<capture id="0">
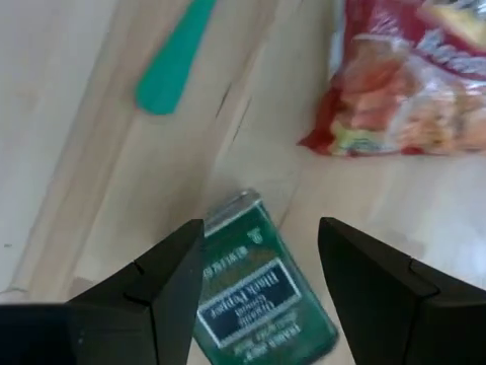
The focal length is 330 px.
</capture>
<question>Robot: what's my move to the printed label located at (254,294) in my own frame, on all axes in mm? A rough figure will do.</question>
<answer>Left: 3 millimetres; down: 41 millimetres; forward: 21 millimetres</answer>
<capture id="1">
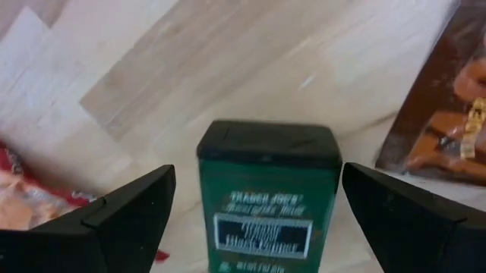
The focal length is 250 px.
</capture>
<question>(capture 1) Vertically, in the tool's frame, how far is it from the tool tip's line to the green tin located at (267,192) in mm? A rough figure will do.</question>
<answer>Down: 2 millimetres</answer>
